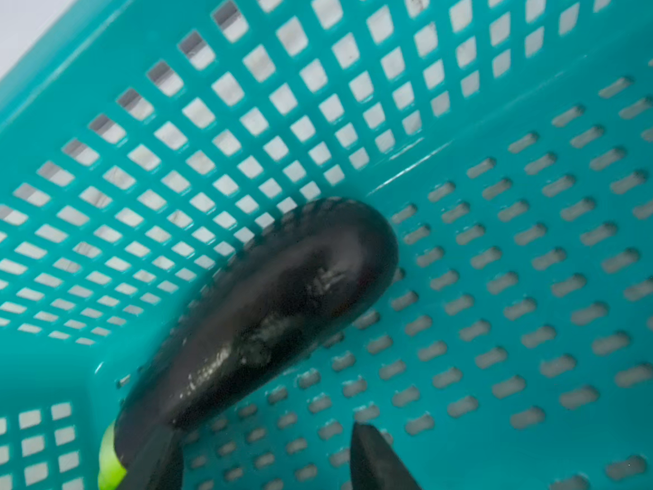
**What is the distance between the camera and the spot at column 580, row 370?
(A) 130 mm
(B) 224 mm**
(A) 130 mm

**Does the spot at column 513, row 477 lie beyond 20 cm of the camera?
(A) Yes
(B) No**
(B) No

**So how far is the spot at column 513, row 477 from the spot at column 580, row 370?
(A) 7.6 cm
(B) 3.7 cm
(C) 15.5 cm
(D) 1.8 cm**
(B) 3.7 cm

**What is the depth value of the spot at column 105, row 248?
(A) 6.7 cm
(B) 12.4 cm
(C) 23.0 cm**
(B) 12.4 cm

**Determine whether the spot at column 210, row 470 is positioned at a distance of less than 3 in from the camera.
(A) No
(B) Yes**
(A) No

